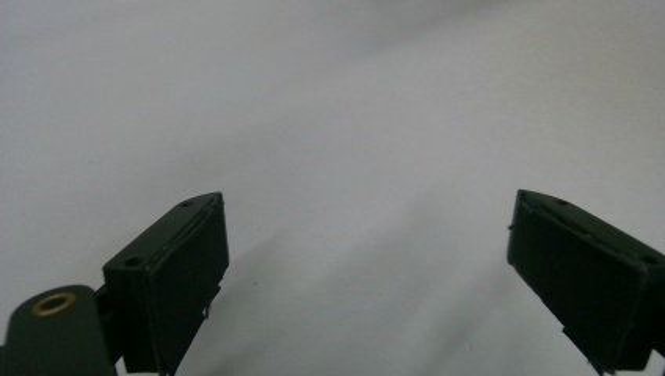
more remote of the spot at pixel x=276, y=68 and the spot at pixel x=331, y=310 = spot at pixel x=276, y=68
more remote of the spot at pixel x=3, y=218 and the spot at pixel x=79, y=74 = spot at pixel x=79, y=74
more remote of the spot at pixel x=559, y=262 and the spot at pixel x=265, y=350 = spot at pixel x=265, y=350
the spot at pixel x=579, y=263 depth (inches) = 2.8
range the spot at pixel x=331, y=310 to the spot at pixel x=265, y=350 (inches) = 0.9
